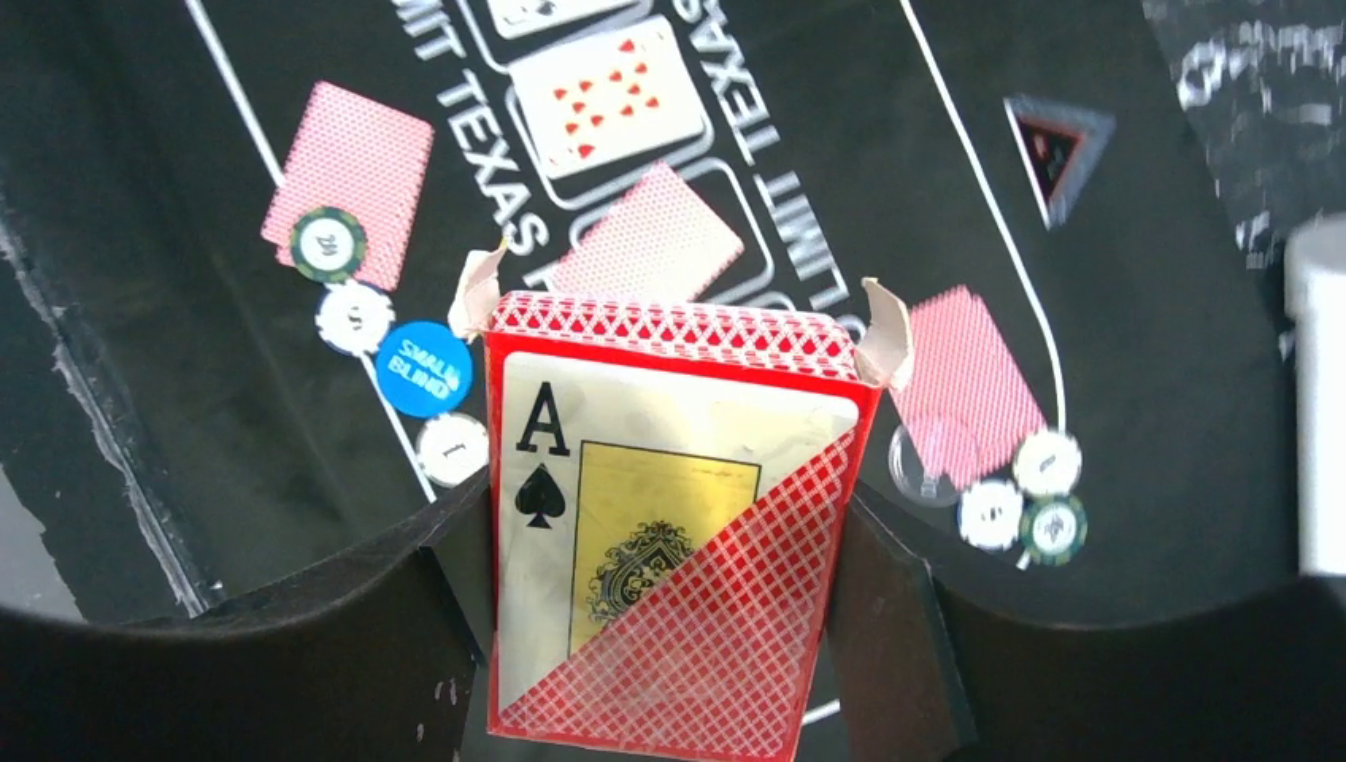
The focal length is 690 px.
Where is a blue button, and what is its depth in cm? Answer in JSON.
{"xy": [423, 364], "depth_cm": 36.0}
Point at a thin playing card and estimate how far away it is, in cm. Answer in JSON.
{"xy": [610, 102], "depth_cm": 36.4}
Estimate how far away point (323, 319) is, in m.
0.358
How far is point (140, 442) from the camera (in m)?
0.358
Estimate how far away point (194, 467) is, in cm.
36.0
